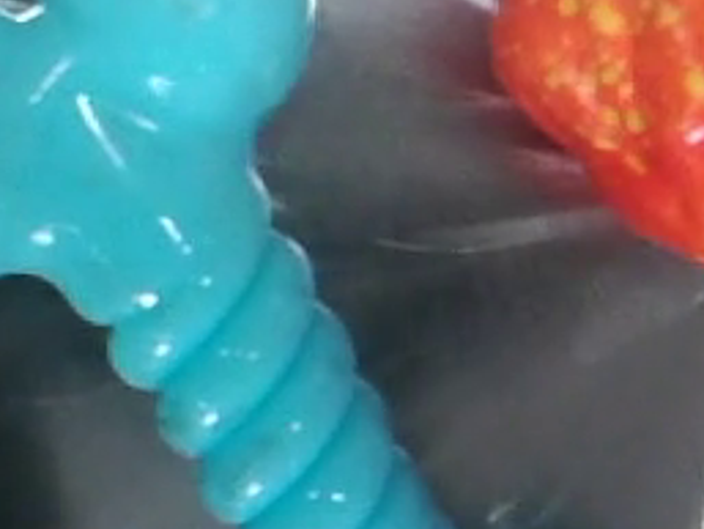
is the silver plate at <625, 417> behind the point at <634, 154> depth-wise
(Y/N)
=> Y
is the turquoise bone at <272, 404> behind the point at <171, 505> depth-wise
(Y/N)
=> N
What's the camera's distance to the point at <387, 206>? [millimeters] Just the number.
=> 174
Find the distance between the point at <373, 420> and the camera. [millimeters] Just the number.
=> 161
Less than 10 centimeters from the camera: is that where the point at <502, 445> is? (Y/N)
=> N
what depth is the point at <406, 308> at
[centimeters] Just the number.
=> 17.7
